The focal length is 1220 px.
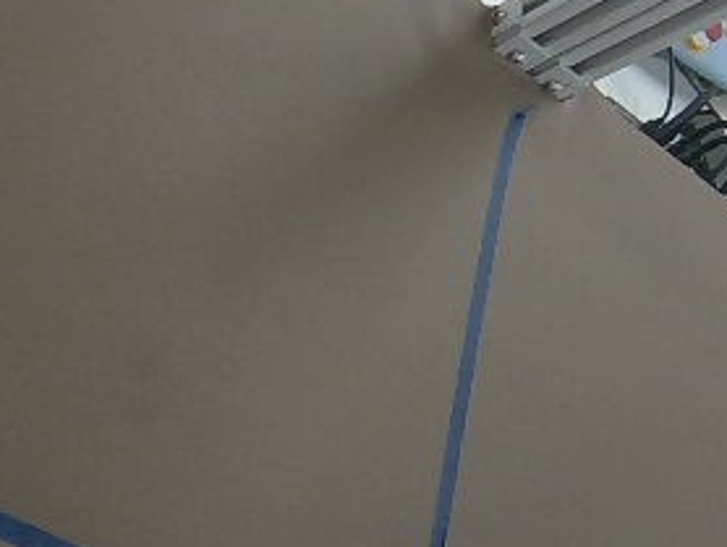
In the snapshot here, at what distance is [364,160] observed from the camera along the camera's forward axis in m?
0.637

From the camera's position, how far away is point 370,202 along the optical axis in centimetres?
63.2

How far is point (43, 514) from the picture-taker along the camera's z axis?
46.7 centimetres

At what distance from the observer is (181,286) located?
0.540 metres

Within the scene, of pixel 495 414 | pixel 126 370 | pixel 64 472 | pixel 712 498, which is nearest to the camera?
pixel 64 472

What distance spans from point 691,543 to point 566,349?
134 mm

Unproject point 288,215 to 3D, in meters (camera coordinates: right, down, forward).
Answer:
(-0.036, -0.028, 0.593)

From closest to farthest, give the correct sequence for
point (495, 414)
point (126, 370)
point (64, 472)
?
point (64, 472)
point (126, 370)
point (495, 414)

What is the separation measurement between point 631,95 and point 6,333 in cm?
65.9

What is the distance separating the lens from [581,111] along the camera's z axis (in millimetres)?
774

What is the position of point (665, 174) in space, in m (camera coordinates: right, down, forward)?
(0.193, -0.065, 0.816)

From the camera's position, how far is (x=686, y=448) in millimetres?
750

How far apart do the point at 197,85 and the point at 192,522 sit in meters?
0.206

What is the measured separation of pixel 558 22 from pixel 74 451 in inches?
14.82

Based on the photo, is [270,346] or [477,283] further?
[477,283]

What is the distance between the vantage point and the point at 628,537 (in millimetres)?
693

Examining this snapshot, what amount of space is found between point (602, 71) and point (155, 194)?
305mm

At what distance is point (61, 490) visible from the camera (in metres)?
0.475

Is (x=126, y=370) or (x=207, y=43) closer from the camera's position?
(x=126, y=370)

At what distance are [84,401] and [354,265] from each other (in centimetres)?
17.3

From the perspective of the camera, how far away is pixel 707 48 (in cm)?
104.2

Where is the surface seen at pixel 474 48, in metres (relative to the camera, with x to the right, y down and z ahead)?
(0.064, -0.131, 0.720)

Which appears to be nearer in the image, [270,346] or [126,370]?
[126,370]
